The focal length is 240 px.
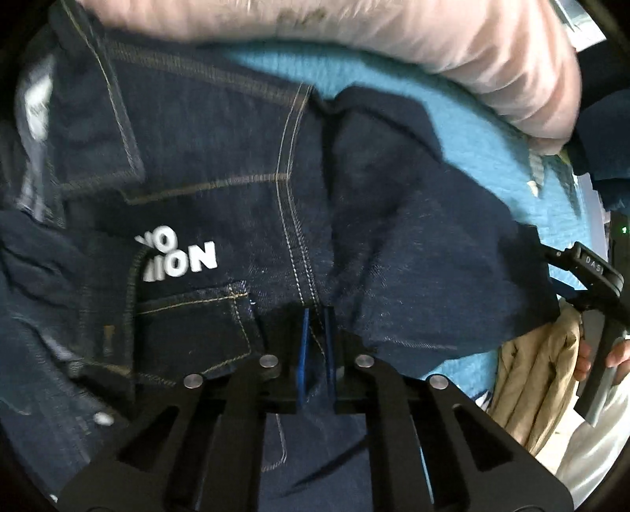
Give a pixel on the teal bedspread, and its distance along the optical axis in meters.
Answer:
(465,130), 0.208 meters

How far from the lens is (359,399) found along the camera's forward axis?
6.3 cm

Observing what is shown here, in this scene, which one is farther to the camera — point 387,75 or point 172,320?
point 387,75

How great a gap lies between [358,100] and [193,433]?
193 mm

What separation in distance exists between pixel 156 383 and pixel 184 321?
0.136ft

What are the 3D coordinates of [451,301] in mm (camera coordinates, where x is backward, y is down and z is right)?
(-150, 35, 98)

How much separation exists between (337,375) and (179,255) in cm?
9.9

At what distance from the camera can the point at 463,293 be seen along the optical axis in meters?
0.15

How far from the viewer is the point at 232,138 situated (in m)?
0.13

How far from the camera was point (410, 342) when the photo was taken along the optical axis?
0.463 feet

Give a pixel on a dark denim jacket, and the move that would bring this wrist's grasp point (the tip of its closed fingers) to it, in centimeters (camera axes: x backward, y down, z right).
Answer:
(221, 189), offset (0.5, -7.1, -5.2)

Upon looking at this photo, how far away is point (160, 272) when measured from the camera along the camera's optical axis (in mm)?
111

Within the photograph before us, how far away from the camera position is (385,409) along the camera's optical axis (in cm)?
5.2

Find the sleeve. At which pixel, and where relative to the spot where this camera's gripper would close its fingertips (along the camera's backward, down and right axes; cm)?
(433,252), offset (-1.7, -3.5, 8.1)

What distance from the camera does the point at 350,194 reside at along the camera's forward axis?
0.465 ft

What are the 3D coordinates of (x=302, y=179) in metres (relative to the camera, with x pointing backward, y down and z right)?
(-0.140, -0.044, -0.007)

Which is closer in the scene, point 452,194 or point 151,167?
point 151,167

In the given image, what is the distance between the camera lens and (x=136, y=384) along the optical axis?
0.09 meters

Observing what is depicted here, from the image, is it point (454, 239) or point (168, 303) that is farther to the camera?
point (454, 239)

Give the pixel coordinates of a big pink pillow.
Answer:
(393,35)

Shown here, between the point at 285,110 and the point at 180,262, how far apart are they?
0.11 meters
